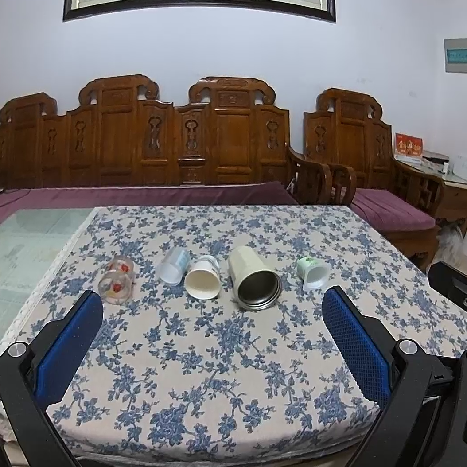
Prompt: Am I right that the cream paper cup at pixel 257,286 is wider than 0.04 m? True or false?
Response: True

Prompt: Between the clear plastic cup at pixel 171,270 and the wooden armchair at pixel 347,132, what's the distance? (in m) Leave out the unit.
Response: 1.567

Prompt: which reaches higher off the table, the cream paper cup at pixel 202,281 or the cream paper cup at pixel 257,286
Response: cream paper cup at pixel 257,286

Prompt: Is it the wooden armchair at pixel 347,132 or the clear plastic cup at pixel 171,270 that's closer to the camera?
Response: clear plastic cup

